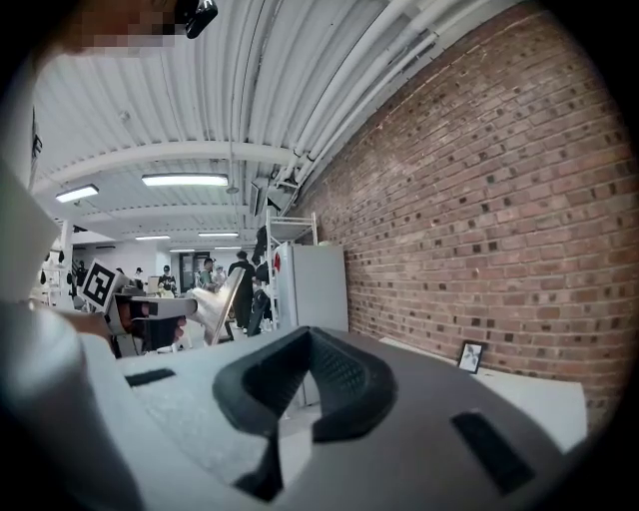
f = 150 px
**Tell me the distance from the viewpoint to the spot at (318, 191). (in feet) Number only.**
6.4

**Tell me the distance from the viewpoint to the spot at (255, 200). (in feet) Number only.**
8.5

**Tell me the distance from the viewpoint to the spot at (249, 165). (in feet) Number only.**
6.6

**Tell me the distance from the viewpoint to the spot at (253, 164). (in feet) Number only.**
6.6

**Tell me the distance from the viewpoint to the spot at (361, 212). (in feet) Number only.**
4.0

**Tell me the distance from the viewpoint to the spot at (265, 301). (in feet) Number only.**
5.0

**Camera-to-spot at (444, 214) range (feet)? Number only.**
2.1

